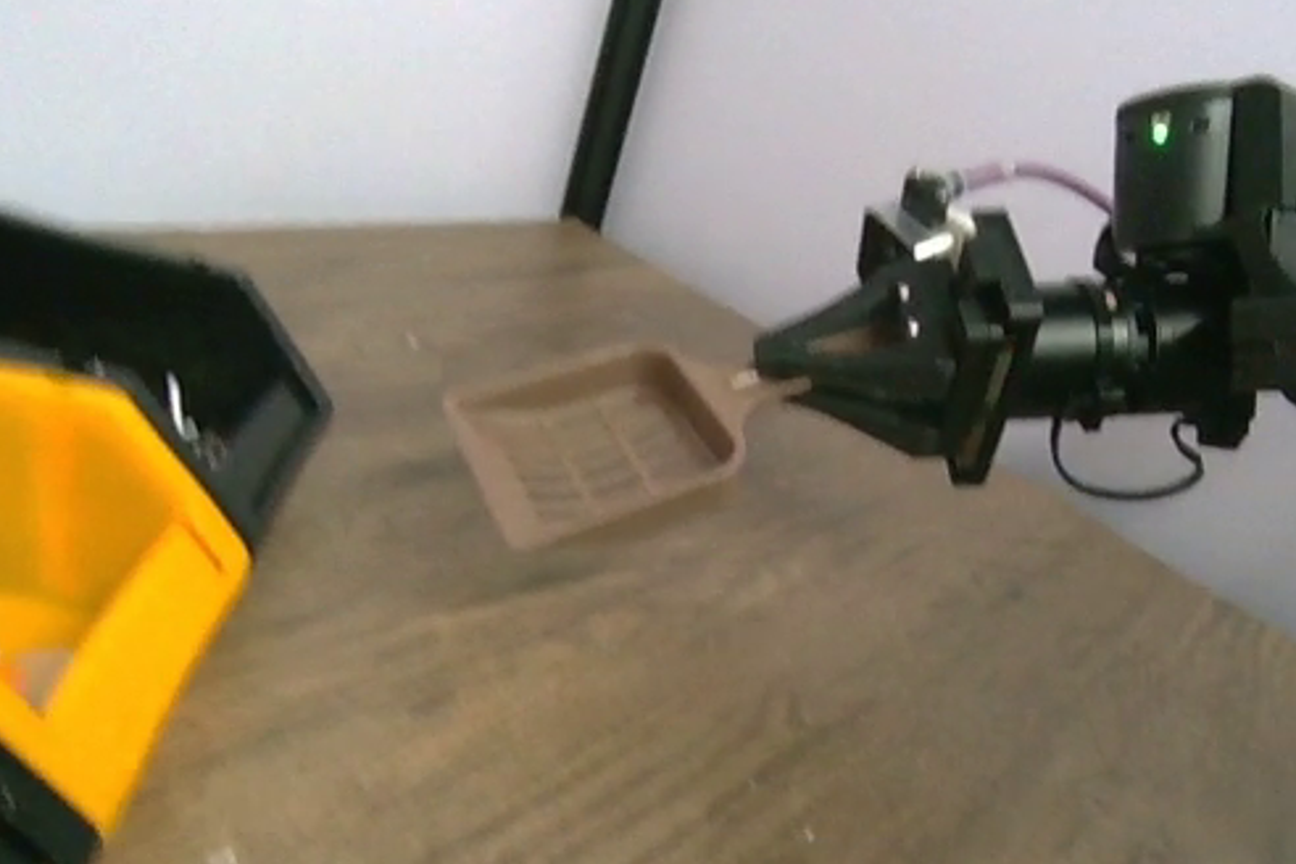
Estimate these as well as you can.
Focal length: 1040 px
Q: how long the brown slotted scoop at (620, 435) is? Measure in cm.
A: It measures roughly 13.3 centimetres.
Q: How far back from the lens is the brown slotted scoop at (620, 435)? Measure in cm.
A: Somewhere near 41.2 centimetres.
